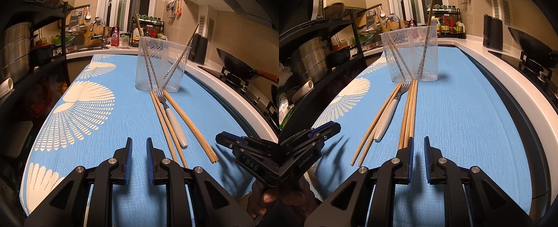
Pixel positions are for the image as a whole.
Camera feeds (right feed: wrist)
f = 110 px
Q: From the camera, how far is the spot at pixel (410, 107)?
A: 20.6 centimeters
Q: Q: distance between the spot at pixel (461, 157) and the spot at pixel (404, 204)?
A: 9.7 centimeters
Q: what depth is the spot at pixel (461, 157) at
A: 12.8 centimeters
Q: If I'm looking through this camera, how far away is the spot at pixel (404, 204)?
A: 9.2 centimeters
Q: Is the spot at pixel (389, 105) less than 12 centimeters away from where the picture was taken? Answer yes or no.
A: No
